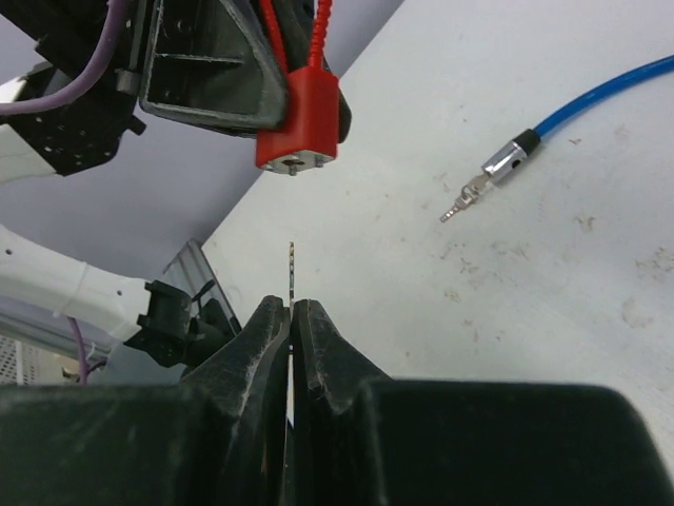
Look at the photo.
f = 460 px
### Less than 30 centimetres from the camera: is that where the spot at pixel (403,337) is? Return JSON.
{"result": false}

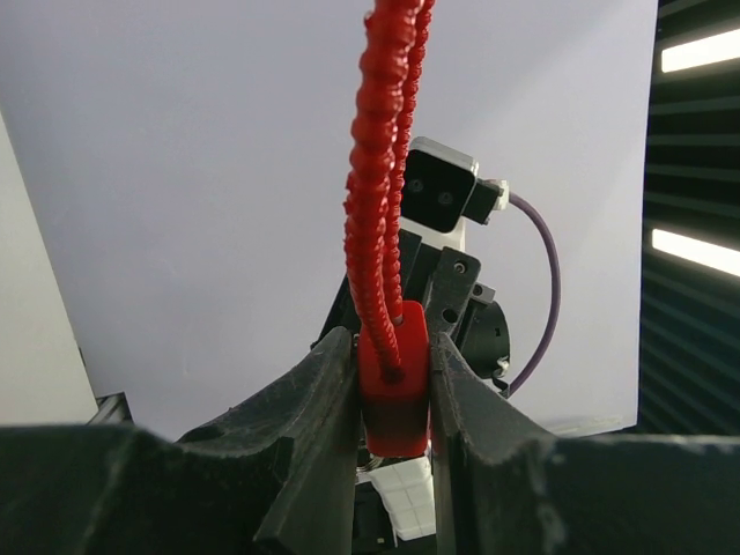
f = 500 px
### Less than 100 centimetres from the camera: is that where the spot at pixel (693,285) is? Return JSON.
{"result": false}

